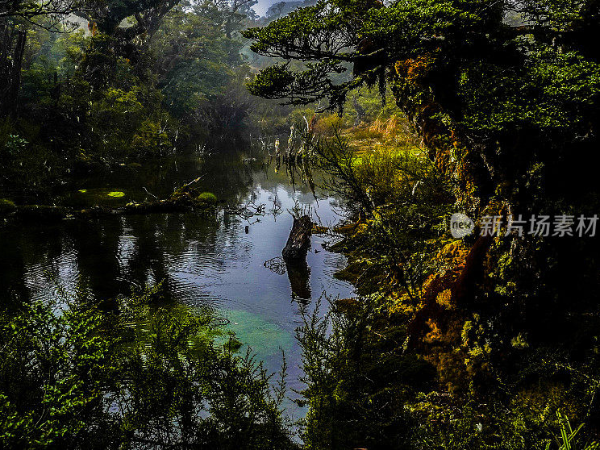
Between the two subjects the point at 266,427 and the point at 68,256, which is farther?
the point at 68,256

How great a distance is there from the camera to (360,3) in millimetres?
4513

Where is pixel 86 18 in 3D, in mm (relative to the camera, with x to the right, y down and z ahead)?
(-12488, -12116, 23799)

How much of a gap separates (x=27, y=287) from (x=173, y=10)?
32.8m

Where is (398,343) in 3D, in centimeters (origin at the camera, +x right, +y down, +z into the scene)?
(141, 169, 573)

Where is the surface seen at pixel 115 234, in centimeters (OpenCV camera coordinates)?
(-518, 26, 1141)

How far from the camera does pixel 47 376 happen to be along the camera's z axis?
331cm

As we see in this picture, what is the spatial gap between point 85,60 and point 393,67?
23.4 metres

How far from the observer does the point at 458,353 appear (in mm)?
4782

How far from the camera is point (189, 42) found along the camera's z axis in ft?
114

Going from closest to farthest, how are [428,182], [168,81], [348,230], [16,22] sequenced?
1. [428,182]
2. [348,230]
3. [16,22]
4. [168,81]

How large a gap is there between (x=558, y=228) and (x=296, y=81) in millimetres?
3278

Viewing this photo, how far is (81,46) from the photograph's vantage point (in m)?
25.3

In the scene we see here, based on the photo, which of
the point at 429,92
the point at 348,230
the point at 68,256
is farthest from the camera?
the point at 348,230

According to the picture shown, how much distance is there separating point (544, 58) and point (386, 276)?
457 centimetres

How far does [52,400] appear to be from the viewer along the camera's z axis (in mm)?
2748

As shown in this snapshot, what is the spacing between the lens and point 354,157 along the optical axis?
40.6 ft

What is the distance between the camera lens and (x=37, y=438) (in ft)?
9.12

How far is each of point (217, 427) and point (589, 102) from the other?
4060mm

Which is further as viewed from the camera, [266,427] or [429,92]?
[429,92]

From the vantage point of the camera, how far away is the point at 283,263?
32.1 ft

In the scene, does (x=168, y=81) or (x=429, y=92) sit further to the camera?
(x=168, y=81)

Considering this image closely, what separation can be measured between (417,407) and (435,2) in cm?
401
